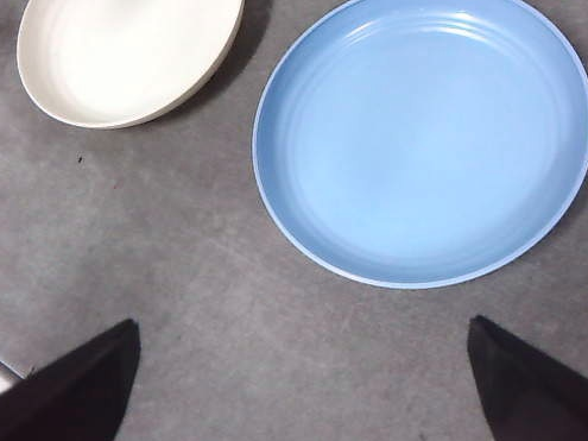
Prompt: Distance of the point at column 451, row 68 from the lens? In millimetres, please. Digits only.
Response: 342

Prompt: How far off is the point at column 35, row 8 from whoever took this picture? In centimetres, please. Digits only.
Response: 44.2

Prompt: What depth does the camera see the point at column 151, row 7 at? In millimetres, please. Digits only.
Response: 432

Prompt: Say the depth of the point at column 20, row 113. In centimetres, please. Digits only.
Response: 45.7

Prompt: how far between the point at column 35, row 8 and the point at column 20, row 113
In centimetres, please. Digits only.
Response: 8.7

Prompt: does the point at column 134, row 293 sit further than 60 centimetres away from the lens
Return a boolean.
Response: false

